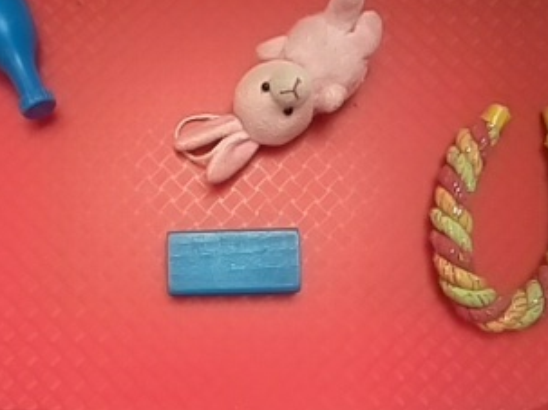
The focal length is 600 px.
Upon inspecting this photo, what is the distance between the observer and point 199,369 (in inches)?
11.24

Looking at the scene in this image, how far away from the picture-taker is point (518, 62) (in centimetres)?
33.7

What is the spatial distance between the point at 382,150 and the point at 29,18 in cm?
19.3

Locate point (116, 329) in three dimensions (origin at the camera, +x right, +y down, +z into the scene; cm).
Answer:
(-7.7, 6.1, 28.5)

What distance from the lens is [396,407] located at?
11.52 inches

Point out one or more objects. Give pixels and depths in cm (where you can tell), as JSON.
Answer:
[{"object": "rope ring", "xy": [451, 219]}, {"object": "red tray", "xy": [2, 374], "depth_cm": 27.4}, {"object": "flat blue block", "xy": [234, 262], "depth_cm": 28.9}, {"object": "pink plush rabbit", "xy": [295, 89], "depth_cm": 28.8}]

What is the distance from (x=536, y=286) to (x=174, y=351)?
18.0cm

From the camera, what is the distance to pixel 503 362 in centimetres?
30.4

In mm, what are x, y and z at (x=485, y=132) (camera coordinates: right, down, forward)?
(106, -36, 316)

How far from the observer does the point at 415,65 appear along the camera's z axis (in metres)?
0.33

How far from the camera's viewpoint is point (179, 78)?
12.37 inches

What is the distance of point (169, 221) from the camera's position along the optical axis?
29.9cm

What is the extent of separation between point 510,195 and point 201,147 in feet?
0.52

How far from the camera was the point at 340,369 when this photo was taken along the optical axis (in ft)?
0.96

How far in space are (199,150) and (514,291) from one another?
0.566ft
